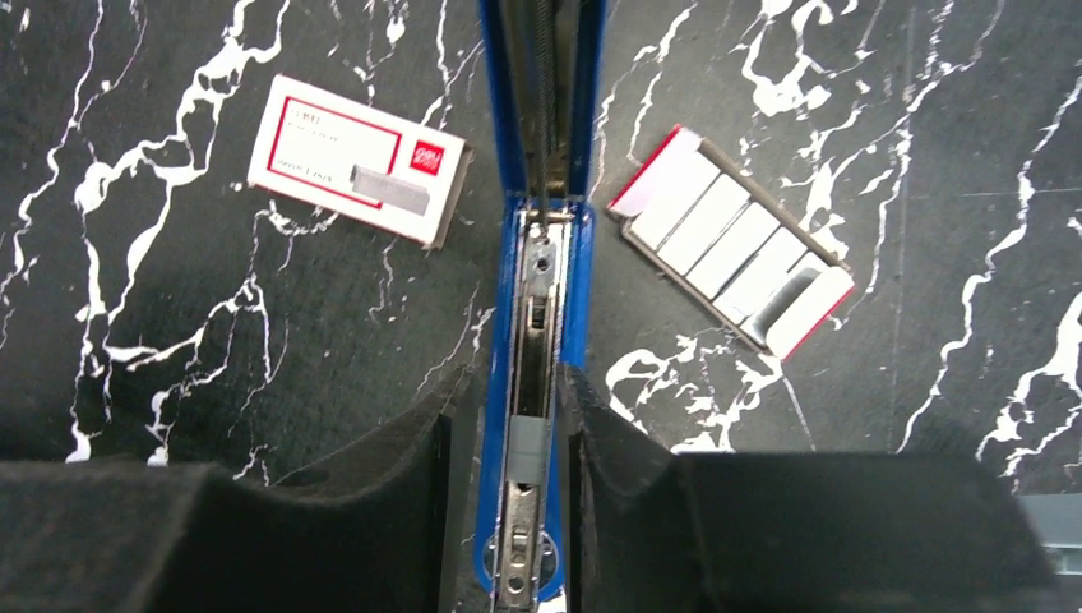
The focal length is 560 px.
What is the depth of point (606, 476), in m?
0.07
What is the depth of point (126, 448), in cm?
22.2
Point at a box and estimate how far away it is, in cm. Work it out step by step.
Pixel: (373, 166)
Edge pixels: (260, 127), (456, 197)
Span in pixels = √((456 - 260)² + (197 - 127)²) = 208 px
Physical span ≈ 7.0 cm
Depth = focal length × physical span / span in pixels = 560 × 7.0 / 208 = 18.8 cm
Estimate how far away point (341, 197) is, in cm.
18.7
